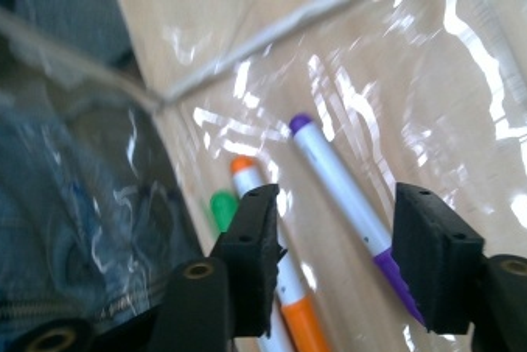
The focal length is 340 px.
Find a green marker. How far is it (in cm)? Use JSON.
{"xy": [224, 203], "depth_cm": 19.6}
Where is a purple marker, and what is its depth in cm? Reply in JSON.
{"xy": [316, 148], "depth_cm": 19.0}
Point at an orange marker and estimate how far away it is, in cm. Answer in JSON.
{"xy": [297, 307], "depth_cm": 18.7}
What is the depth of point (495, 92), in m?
0.187
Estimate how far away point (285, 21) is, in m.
0.201
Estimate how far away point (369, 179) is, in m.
0.196
